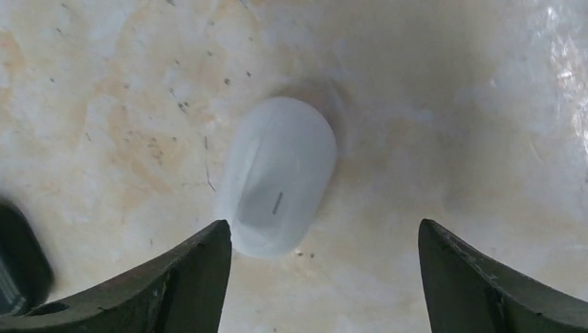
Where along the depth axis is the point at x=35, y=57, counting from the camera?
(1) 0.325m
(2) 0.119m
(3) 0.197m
3
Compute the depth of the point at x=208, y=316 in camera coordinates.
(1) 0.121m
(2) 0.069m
1
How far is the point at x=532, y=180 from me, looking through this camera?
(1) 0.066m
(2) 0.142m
2
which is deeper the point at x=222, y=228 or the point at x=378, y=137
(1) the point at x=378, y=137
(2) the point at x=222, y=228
1
